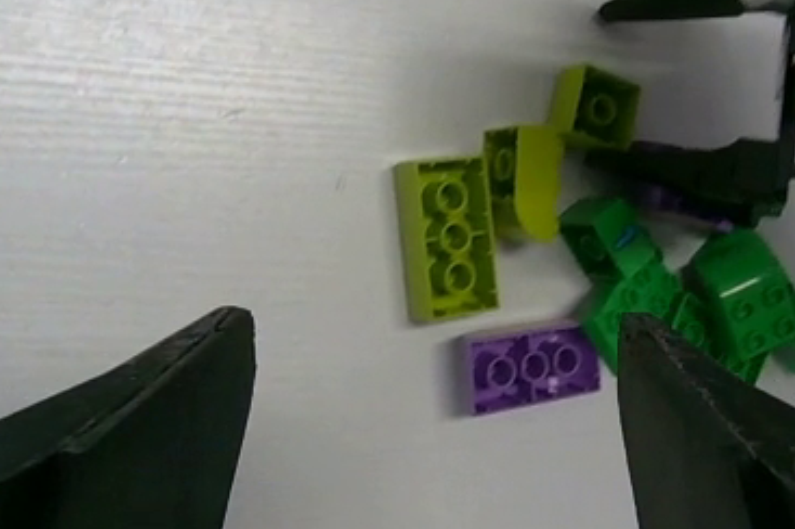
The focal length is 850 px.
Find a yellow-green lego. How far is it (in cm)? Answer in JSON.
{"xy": [442, 194], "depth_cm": 34.8}
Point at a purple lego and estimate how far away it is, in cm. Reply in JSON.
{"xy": [533, 365], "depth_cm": 36.2}
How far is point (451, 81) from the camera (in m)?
0.361
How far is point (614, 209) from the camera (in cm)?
36.2
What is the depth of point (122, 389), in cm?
10.3
